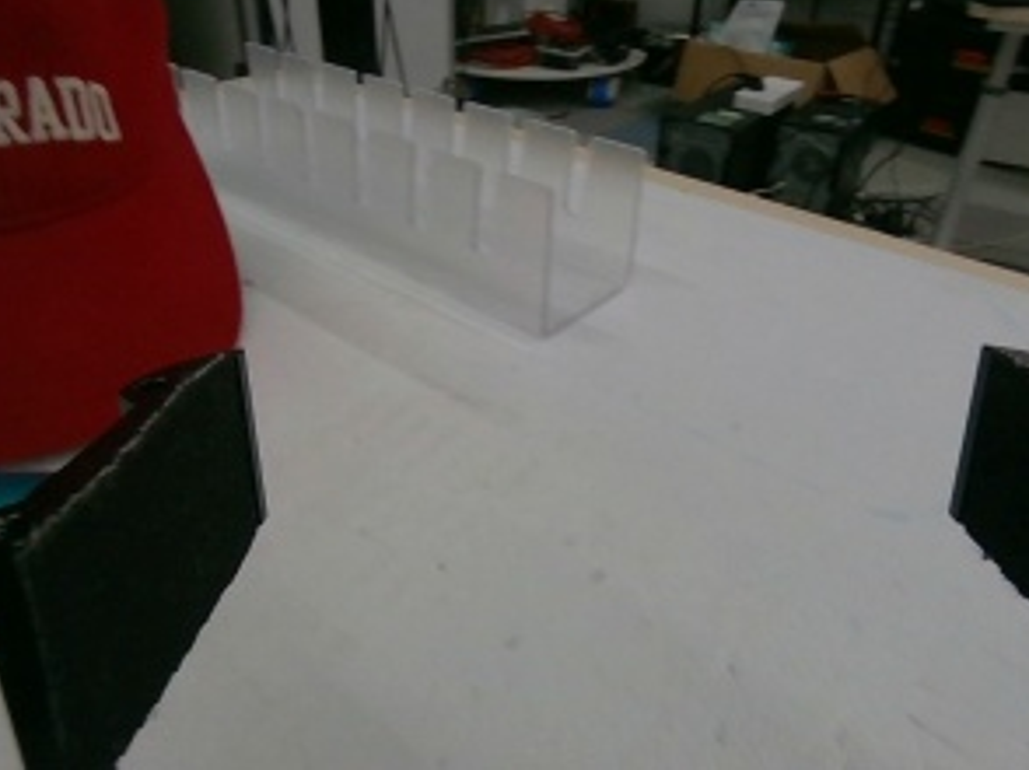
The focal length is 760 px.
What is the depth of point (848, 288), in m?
0.363
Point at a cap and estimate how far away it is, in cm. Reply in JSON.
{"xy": [12, 267], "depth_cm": 23.4}
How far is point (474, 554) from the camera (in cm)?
22.1
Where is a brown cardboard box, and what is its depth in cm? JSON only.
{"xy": [838, 64], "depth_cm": 242.0}
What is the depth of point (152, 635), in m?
0.068
